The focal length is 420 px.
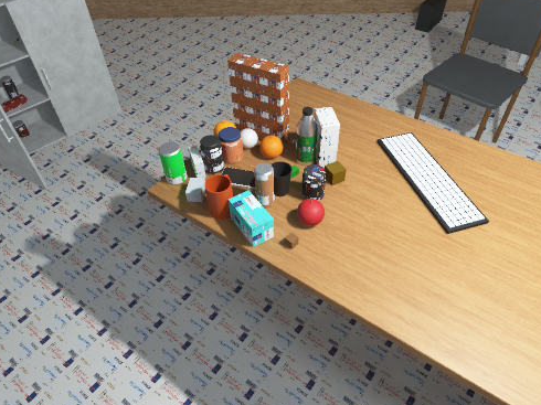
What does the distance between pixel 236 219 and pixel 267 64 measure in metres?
0.486

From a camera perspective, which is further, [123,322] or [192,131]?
[192,131]

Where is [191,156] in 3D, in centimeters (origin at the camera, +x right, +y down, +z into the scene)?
(-24.7, -14.5, 132.2)

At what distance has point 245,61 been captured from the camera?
4.298ft

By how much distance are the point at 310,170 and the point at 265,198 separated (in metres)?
0.152

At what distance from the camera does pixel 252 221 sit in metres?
1.110

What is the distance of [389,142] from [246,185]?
0.511 meters

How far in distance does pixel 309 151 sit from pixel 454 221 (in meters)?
0.472

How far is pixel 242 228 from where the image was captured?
116.9 cm

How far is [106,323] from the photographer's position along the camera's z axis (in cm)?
188.0

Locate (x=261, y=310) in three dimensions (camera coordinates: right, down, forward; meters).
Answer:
(-0.043, 0.494, 1.906)

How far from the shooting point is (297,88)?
5.599ft

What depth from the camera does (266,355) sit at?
175.5 centimetres

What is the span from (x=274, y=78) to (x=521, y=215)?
81.8 cm

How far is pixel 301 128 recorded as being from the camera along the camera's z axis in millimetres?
1282

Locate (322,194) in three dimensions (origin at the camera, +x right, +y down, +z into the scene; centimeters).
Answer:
(15.6, -2.3, 125.3)

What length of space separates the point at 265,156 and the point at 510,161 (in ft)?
2.601

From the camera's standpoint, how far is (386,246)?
113.7 cm

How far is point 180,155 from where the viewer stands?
1273 mm
